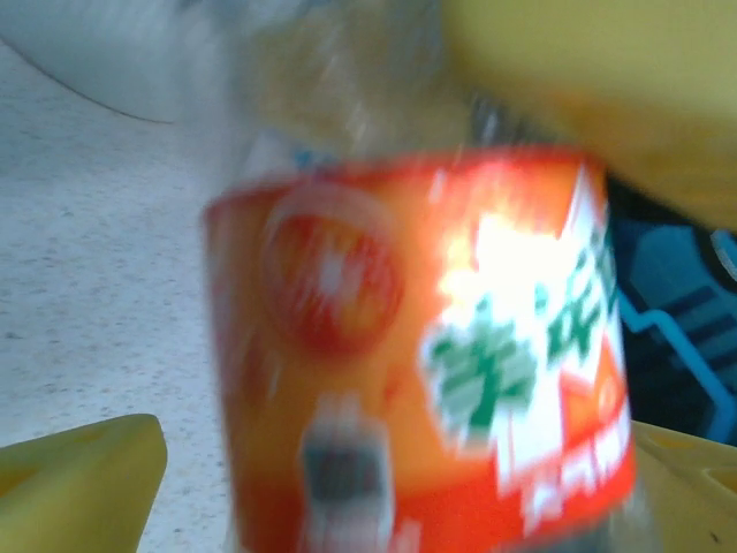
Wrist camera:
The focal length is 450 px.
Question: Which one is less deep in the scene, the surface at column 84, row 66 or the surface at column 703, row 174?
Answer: Going with the surface at column 703, row 174.

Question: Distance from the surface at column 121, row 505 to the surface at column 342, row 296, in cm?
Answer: It comes to 6.8 centimeters.

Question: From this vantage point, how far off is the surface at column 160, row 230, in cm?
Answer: About 36.3 centimeters.

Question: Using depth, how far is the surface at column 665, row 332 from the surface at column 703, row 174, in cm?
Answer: ~59.9 centimeters

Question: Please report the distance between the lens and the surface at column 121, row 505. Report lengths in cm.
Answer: Its depth is about 8.1 centimeters.

